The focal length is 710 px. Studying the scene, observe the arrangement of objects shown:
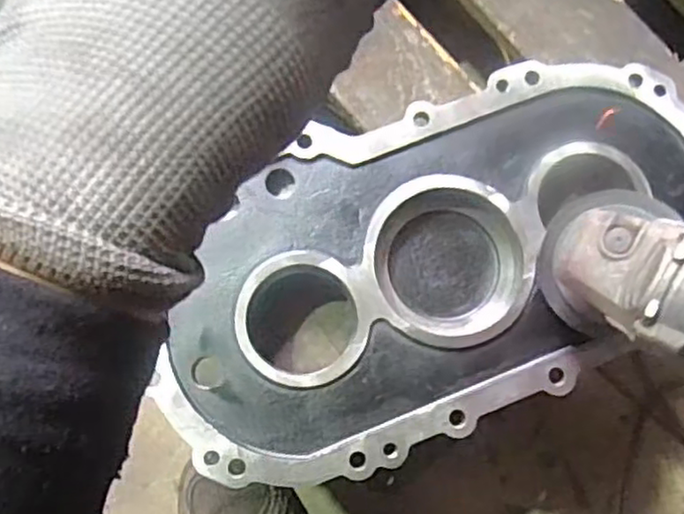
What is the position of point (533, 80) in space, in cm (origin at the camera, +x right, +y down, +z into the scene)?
(13.5, -12.4, 49.4)

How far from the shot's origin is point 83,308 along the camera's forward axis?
0.420 ft

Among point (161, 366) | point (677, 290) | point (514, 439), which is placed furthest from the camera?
point (514, 439)

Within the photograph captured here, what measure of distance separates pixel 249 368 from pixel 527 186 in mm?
224

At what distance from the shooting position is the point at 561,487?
0.63 m

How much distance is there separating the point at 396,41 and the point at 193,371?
284mm

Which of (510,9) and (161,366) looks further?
(510,9)

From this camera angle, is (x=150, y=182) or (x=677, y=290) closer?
(x=150, y=182)

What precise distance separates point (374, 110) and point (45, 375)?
42.3cm

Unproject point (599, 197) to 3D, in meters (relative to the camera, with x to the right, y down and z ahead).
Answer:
(0.172, -0.040, 0.467)

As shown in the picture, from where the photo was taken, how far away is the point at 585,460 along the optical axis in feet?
2.08

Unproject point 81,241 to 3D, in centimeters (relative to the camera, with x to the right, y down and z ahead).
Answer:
(-4.6, -0.3, 12.5)

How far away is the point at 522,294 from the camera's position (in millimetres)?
474

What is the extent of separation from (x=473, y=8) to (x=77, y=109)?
1.511ft

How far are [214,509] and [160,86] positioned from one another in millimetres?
512

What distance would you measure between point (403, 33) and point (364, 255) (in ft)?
0.60

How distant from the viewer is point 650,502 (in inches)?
24.51

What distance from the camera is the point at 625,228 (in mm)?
392

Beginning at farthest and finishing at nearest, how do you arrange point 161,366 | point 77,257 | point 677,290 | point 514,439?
point 514,439 → point 161,366 → point 677,290 → point 77,257

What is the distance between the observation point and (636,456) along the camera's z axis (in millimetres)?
625

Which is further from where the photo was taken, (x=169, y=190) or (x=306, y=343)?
(x=306, y=343)

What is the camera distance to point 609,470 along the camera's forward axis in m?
0.63

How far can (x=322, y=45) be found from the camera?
0.534 feet
